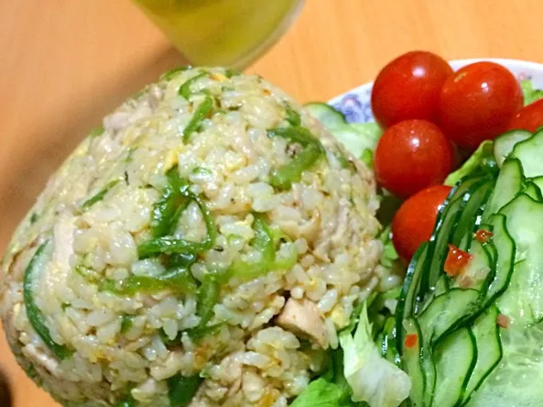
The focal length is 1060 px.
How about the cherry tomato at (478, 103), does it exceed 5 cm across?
No
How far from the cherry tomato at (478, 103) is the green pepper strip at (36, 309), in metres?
0.153 m
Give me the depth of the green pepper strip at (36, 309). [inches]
11.7 in
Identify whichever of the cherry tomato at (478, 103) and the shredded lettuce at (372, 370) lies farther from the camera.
The cherry tomato
